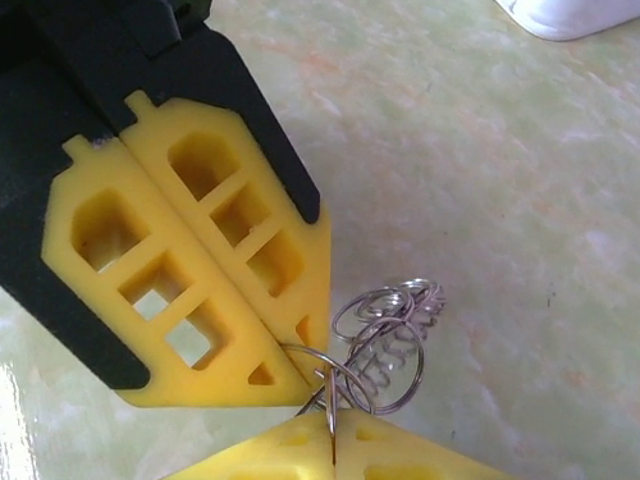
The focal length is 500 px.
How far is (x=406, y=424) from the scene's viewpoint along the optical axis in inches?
10.63

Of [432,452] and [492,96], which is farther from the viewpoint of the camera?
[492,96]

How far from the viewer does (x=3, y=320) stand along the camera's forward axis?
0.268m

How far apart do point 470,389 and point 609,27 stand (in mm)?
392

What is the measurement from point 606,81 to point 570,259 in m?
0.201

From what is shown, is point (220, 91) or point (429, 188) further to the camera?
point (429, 188)

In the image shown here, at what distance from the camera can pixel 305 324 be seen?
3.91 inches

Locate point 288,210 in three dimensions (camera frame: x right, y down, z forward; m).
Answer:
(-0.006, -0.006, 0.095)

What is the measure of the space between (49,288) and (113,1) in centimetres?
4.4

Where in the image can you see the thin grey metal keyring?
(382,341)

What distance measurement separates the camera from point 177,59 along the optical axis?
0.267 feet

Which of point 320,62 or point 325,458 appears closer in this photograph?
point 325,458

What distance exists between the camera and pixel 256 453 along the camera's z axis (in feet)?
0.243

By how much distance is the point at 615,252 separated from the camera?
1.133ft

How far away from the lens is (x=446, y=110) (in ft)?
1.283

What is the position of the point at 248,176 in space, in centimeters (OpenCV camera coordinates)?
(-1.3, -1.1, 9.0)

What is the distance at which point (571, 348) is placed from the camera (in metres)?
0.305

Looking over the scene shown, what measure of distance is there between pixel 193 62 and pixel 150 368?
51mm
